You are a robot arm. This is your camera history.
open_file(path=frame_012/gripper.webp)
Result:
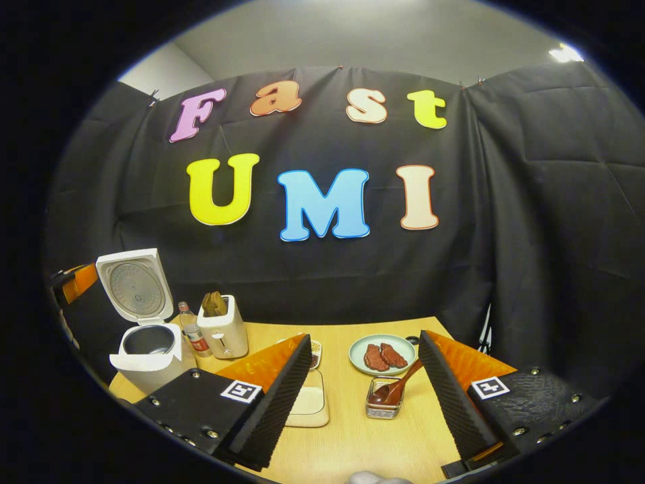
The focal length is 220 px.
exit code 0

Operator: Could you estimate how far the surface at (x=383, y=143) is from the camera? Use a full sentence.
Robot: The z-distance from the camera to the surface at (x=383, y=143) is 81.4 cm.
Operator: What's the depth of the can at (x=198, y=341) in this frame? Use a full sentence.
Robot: Looking through the camera, the can at (x=198, y=341) is about 54.0 cm away.
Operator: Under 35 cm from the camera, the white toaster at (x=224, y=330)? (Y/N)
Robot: N
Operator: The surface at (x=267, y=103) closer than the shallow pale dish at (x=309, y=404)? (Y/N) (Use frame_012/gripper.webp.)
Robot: N
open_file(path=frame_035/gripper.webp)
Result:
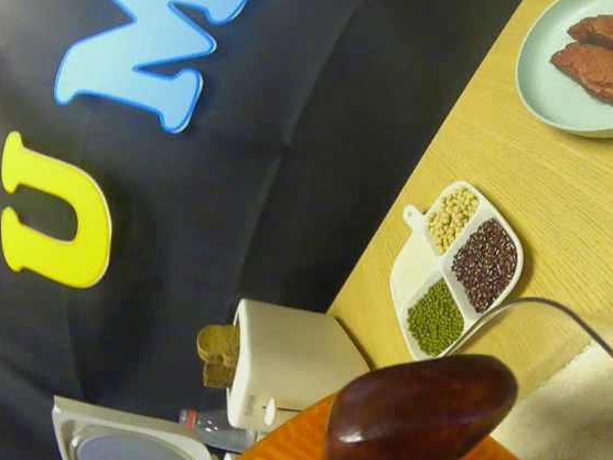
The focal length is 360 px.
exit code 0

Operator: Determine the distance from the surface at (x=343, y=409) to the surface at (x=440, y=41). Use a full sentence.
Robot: Going straight from the surface at (x=343, y=409) to the surface at (x=440, y=41) covers 57.1 cm.
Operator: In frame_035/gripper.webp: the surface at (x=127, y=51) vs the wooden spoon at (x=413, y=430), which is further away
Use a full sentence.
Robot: From the camera's viewpoint, the farther of the surface at (x=127, y=51) and the wooden spoon at (x=413, y=430) is the surface at (x=127, y=51).
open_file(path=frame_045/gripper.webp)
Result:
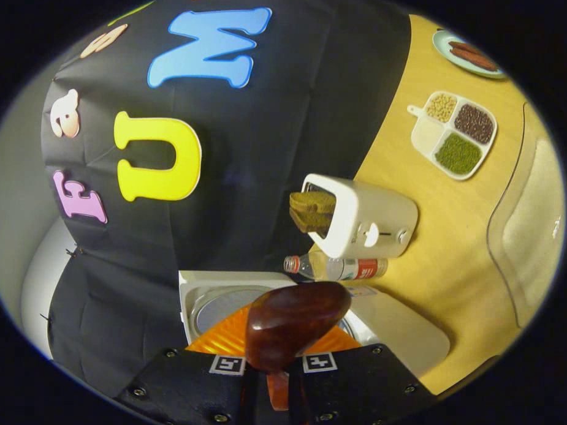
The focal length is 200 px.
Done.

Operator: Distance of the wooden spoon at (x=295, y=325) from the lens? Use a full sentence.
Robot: The wooden spoon at (x=295, y=325) appears at a camera distance of 5.2 cm.
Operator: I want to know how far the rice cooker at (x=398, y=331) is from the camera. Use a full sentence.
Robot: The estimated depth of the rice cooker at (x=398, y=331) from the camera is 18.2 cm.
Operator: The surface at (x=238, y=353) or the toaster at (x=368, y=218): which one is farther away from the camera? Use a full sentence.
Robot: Checking the surface at (x=238, y=353) against the toaster at (x=368, y=218), the farther from the camera turns out to be the toaster at (x=368, y=218).
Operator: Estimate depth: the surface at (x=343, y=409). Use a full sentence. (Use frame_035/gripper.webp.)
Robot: From the lens, the surface at (x=343, y=409) is about 5.8 cm away.
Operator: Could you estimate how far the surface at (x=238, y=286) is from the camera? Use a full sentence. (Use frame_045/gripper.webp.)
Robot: The range from the camera to the surface at (x=238, y=286) is 30.4 cm.
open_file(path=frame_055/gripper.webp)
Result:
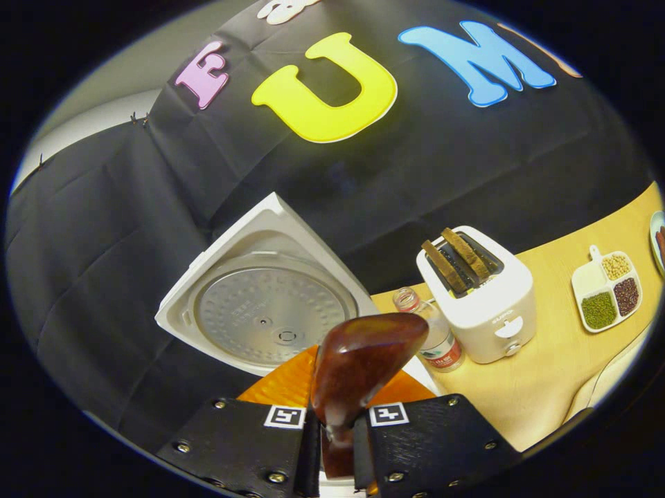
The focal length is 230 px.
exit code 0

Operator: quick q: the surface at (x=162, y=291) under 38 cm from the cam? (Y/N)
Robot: N
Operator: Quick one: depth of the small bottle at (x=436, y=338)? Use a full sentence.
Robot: From where the picture was taken, the small bottle at (x=436, y=338) is about 25.6 cm away.
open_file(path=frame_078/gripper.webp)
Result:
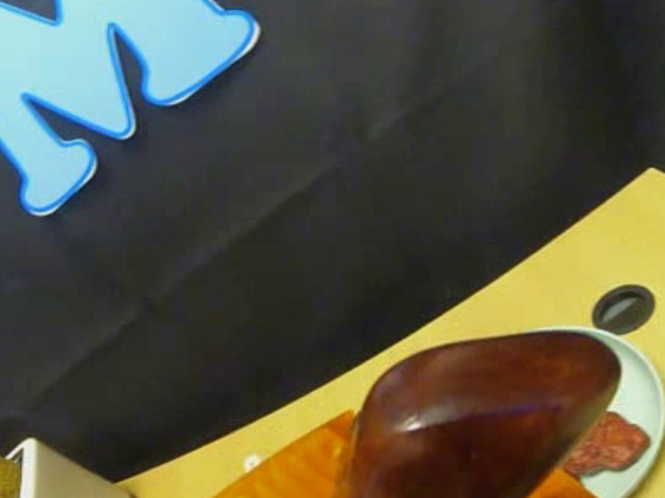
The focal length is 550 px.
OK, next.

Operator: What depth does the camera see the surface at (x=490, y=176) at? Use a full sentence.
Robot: The camera sees the surface at (x=490, y=176) at a depth of 60.4 cm.
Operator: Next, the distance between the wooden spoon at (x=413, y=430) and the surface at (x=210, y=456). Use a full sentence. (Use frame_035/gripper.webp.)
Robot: Measured in 3D, the distance from the wooden spoon at (x=413, y=430) to the surface at (x=210, y=456) is 48.9 cm.
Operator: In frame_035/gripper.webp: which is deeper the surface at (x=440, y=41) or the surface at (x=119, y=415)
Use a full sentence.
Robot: Of the surface at (x=440, y=41) and the surface at (x=119, y=415), the one farther from the camera is the surface at (x=440, y=41).
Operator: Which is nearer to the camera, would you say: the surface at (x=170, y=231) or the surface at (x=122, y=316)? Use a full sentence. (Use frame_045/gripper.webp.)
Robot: Between the surface at (x=170, y=231) and the surface at (x=122, y=316), the lens is nearest to the surface at (x=170, y=231).
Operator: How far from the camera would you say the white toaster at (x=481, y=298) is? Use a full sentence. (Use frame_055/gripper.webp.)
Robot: Seen from the camera, the white toaster at (x=481, y=298) lies at a depth of 21.9 cm.
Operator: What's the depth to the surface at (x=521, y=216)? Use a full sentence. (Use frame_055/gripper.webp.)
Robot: Looking through the camera, the surface at (x=521, y=216) is about 40.2 cm away.
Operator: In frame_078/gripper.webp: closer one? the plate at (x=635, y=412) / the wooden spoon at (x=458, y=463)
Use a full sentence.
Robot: Out of the plate at (x=635, y=412) and the wooden spoon at (x=458, y=463), closest to the camera is the wooden spoon.
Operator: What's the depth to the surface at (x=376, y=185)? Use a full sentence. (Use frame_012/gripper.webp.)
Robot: The scene depth at the surface at (x=376, y=185) is 82.8 cm.
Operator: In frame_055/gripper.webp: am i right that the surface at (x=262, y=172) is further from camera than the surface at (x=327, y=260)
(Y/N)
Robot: Y
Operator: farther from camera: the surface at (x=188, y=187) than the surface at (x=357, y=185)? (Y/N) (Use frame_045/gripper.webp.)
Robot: Y
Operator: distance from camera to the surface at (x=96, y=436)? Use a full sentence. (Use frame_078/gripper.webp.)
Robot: The photo places the surface at (x=96, y=436) at a depth of 73.7 cm.
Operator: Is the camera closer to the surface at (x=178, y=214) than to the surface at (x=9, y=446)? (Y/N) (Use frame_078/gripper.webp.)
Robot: Y
